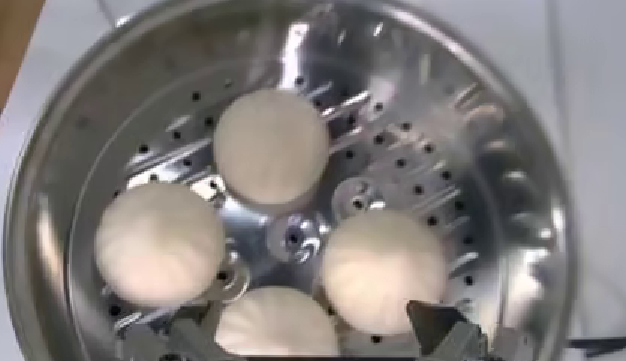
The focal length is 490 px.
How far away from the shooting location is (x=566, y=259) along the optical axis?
25.6 cm

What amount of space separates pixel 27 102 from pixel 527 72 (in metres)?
0.557

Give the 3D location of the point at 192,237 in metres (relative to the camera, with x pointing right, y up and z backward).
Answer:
(-0.068, -0.032, -0.273)

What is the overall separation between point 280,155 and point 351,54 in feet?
0.325

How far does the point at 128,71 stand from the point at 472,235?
0.813 ft

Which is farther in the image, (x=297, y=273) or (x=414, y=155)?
(x=414, y=155)

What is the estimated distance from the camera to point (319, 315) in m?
0.286

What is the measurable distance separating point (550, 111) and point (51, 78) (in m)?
0.552

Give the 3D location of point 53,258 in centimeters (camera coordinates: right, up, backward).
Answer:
(-14.7, -4.4, -27.0)

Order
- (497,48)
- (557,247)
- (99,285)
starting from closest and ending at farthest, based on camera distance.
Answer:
(557,247) → (99,285) → (497,48)

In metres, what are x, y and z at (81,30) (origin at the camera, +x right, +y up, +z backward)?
(-0.259, 0.167, -0.539)

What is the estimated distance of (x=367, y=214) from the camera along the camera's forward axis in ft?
0.945

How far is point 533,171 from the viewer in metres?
0.281

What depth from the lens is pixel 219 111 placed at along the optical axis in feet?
1.162

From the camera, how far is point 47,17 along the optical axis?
0.542m

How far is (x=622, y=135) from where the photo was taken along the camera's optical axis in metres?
0.555

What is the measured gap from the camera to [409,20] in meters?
0.311

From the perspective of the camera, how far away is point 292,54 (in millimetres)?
363

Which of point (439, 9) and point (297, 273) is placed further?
point (439, 9)

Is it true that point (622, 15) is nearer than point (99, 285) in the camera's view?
No

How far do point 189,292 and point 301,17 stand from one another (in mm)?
194

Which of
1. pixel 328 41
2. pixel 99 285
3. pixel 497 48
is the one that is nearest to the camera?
pixel 99 285

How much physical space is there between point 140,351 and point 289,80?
0.826ft
